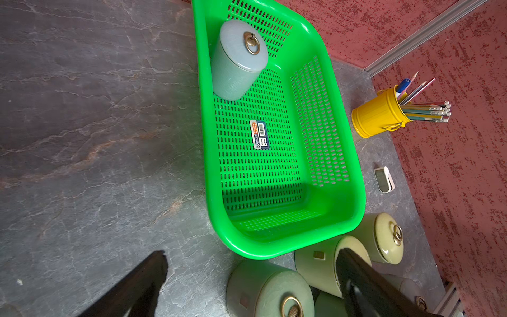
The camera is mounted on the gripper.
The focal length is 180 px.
From the hand's current position, the green basket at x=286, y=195 is to the right.
In the camera picture, the vertical way to aim at the pale blue canister is up.
Along the camera's viewing axis, the pale blue canister is 248 millimetres out.
Relative to the gripper, the pale blue canister is on the left.
